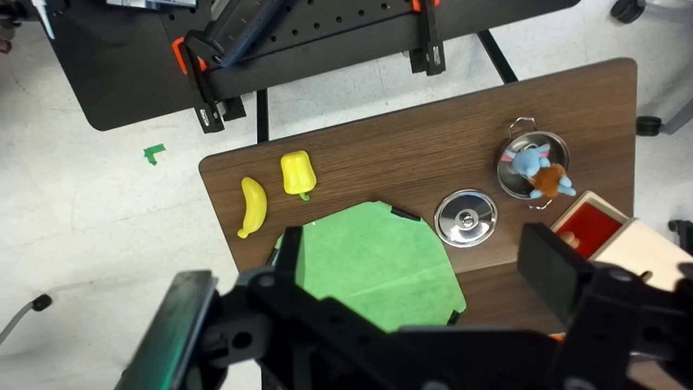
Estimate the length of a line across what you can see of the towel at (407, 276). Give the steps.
Real size ≈ 29.3 cm
Edges: (303, 227), (465, 304)
Size in the image = √((465 - 303)² + (304 - 227)²) = 179 px
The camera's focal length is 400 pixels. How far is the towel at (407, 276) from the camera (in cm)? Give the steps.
Depth = focal length · real size / size in the image = 400 · 29.3 / 179 = 65.5 cm
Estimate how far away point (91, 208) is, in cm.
137.5
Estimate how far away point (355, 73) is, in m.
1.196
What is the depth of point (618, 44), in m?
1.219
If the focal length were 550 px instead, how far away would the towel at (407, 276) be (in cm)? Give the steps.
Depth = focal length · real size / size in the image = 550 · 29.3 / 179 = 90.0 cm
